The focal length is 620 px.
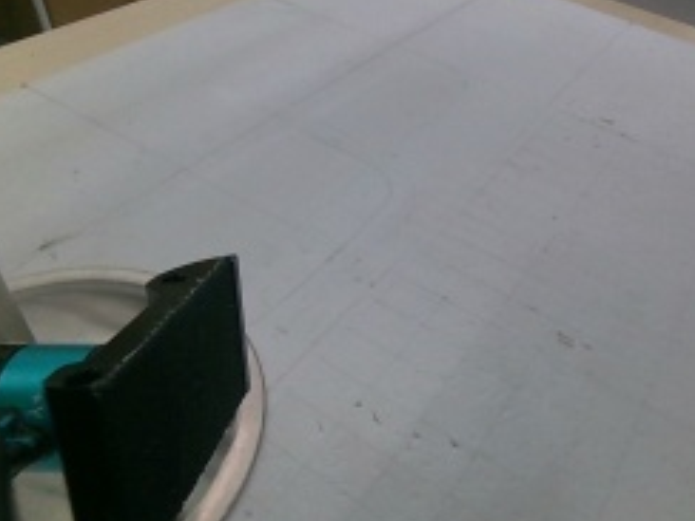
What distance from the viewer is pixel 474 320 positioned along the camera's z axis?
0.27 meters

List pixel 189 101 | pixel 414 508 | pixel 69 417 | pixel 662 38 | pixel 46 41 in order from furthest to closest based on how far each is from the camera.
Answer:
1. pixel 662 38
2. pixel 46 41
3. pixel 189 101
4. pixel 414 508
5. pixel 69 417

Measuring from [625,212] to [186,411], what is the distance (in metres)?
0.30

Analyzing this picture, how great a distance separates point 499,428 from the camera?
0.23 m

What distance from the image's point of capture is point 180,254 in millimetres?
290

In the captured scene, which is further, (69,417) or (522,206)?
(522,206)

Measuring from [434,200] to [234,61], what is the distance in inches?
7.36

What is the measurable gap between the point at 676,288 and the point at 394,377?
0.15m

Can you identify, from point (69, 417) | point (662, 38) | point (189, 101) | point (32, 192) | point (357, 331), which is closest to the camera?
point (69, 417)

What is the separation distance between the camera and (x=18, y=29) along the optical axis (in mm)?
1682

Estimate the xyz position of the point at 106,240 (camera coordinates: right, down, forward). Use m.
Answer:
(-0.108, -0.009, 0.295)

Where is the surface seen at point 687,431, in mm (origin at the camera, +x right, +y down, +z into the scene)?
(134, 68, 228)

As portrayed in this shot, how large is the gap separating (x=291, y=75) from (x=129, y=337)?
0.36 metres

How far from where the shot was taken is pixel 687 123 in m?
0.40

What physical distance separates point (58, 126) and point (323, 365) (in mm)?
219

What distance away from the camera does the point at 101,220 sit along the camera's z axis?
305mm

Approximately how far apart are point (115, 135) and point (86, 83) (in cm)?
6.0

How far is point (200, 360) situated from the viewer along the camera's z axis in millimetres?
87

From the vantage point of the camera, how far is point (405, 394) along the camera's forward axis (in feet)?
0.78

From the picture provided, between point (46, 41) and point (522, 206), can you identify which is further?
point (46, 41)

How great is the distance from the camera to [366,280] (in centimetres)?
28.3

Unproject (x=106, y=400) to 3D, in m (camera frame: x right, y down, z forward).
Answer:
(-0.024, 0.014, 0.067)

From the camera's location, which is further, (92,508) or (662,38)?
(662,38)
